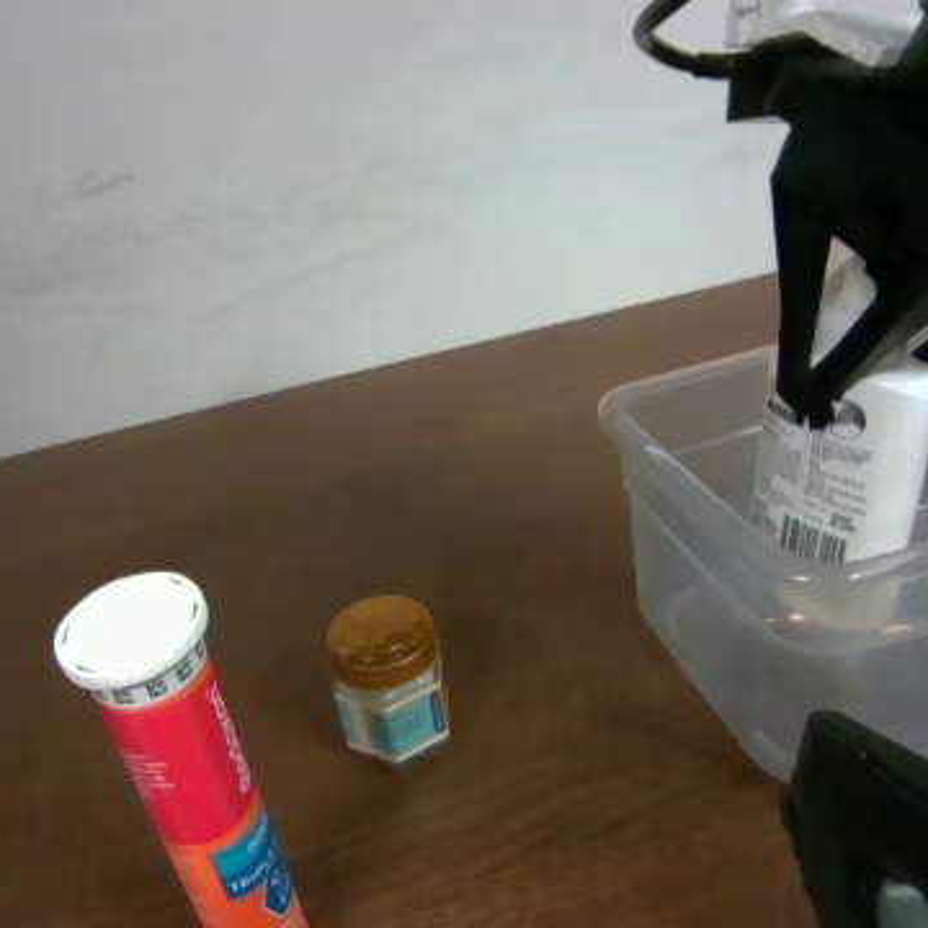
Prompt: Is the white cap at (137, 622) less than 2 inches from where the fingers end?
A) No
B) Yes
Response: A

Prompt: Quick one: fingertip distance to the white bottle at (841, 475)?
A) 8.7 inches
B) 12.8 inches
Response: A

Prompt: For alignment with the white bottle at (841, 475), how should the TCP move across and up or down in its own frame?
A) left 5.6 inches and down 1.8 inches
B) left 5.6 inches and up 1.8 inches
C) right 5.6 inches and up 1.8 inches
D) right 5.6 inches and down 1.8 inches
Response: D

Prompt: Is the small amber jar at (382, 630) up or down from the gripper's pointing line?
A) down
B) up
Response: A

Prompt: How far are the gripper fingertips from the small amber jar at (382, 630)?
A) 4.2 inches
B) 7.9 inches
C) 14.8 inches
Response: B

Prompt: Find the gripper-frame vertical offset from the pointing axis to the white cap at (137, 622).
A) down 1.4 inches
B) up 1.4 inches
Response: A

